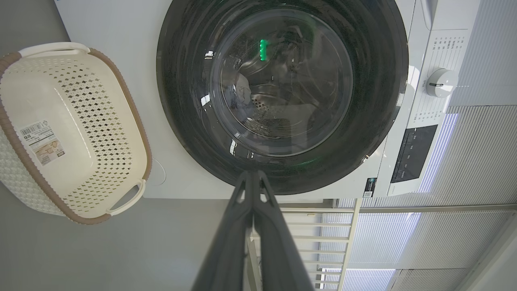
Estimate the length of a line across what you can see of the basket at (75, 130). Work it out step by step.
True size ~ 27.9 cm
Endpoints: (75, 43), (75, 221)
Size in the image = 221 - 43 = 178 px
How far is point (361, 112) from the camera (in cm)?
38.8
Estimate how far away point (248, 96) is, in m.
0.46
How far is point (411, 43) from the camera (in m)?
0.34
